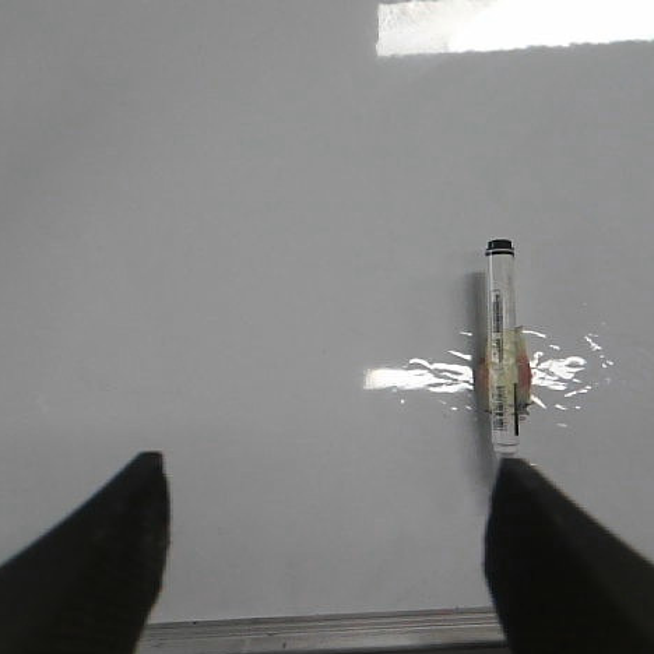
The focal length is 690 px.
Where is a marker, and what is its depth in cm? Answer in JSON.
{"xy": [502, 352], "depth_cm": 37.2}
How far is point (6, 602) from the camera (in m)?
0.070
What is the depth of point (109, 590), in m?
0.088
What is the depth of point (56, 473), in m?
0.383
